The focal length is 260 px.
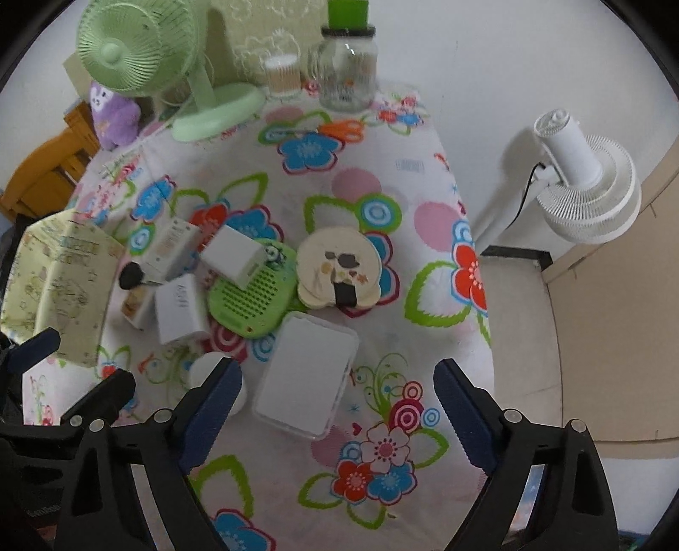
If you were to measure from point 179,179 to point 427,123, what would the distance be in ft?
1.216

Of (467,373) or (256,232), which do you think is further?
(256,232)

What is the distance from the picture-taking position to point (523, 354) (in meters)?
0.911

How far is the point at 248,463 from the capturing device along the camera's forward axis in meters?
0.175

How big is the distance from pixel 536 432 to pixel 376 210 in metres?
0.242

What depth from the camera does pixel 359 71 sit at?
0.847ft

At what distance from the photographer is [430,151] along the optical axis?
29.7 cm

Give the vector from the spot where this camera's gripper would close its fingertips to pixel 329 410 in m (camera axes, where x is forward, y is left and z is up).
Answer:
(0.038, 0.007, -0.046)

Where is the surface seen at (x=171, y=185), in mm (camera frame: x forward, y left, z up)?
(283, 226, 142)

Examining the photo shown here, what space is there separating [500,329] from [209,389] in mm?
1151

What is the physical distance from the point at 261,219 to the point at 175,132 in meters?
0.288

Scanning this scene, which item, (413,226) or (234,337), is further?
(413,226)

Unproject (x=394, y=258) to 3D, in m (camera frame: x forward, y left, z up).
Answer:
(0.240, -0.053, 0.030)

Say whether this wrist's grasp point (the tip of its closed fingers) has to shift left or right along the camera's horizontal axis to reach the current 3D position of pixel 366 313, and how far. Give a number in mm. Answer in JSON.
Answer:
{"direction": "right", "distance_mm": 24}

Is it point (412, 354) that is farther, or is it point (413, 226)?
point (413, 226)

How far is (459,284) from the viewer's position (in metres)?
0.230

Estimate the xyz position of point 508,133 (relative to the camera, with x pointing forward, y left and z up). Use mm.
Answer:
(450, -417, 382)

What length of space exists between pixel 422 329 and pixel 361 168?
19.5 cm

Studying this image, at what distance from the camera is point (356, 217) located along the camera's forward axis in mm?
256

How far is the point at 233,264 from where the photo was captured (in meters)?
0.202

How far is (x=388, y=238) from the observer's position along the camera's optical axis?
247 millimetres

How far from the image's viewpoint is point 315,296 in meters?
0.211

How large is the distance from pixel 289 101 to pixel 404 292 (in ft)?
1.205

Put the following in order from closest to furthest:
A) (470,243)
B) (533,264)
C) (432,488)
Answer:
(432,488)
(470,243)
(533,264)

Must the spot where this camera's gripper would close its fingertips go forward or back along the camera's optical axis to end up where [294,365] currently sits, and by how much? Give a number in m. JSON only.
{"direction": "forward", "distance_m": 0.048}

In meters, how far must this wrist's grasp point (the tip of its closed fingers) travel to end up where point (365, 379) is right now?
0.083

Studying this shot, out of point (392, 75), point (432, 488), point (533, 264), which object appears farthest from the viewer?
point (533, 264)
